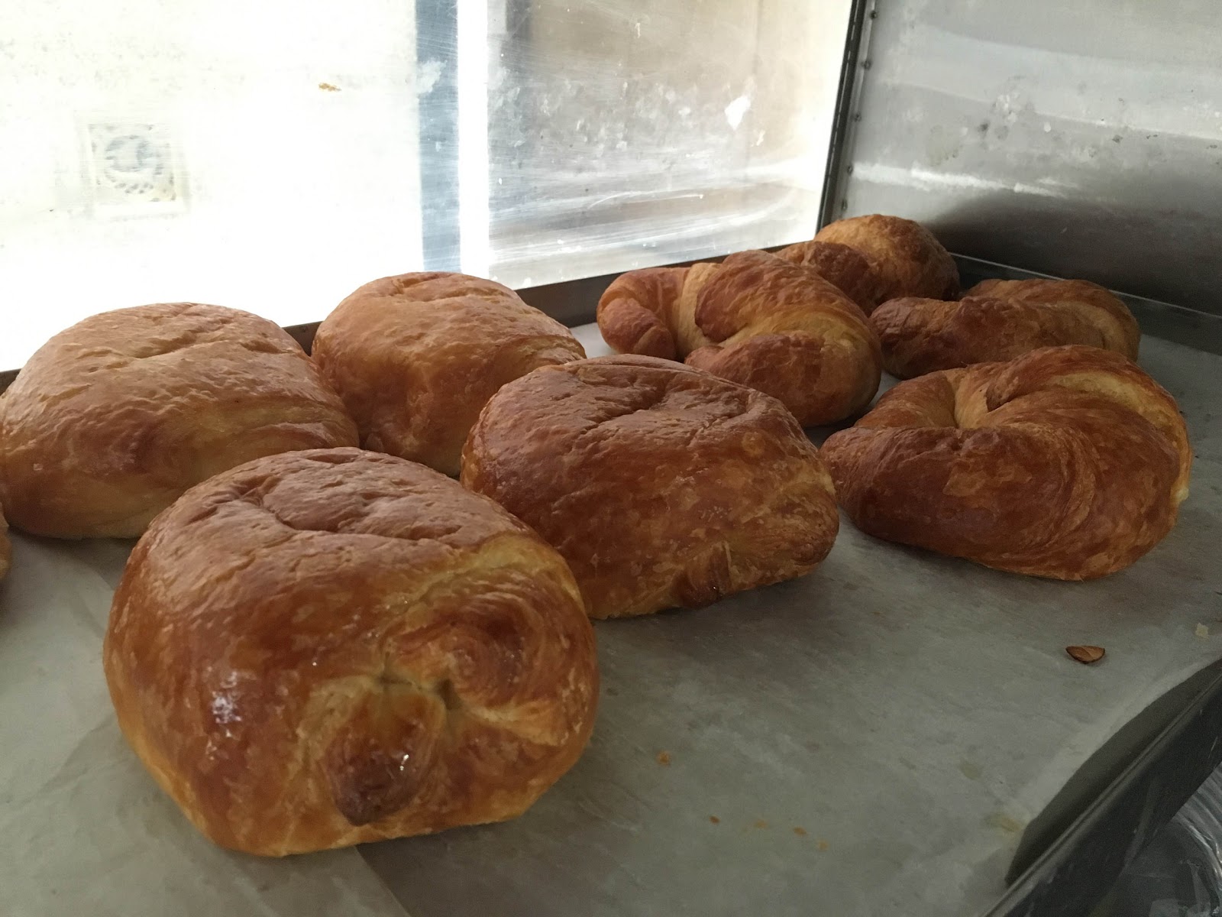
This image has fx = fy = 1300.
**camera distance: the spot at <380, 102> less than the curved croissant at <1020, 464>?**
Nope.

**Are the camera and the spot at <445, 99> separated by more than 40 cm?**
Yep.

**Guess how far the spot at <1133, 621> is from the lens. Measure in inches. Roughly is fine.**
15 in.

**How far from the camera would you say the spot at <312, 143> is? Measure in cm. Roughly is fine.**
51 cm.

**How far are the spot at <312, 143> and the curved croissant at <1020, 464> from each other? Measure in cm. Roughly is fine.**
29 cm.

